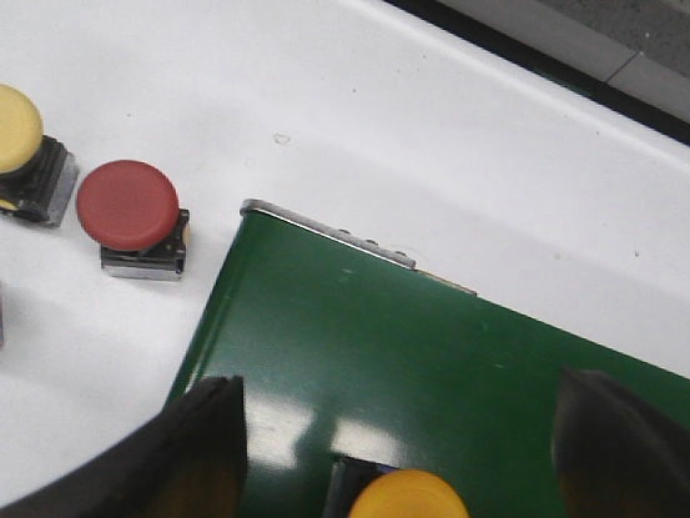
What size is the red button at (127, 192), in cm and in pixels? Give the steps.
Actual span ≈ 3.7 cm
Edge pixels: (127, 160), (127, 250)
Apparent span = 250 - 160 = 90 px
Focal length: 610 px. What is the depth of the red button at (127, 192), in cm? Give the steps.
Depth = focal length * actual span / apparent span = 610 * 3.7 / 90 = 25.1 cm
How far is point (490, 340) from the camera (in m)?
0.277
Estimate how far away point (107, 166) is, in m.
0.248
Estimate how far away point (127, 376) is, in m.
0.297
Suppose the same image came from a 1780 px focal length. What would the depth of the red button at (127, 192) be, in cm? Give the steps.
Depth = focal length * actual span / apparent span = 1780 * 3.7 / 90 = 73.2 cm
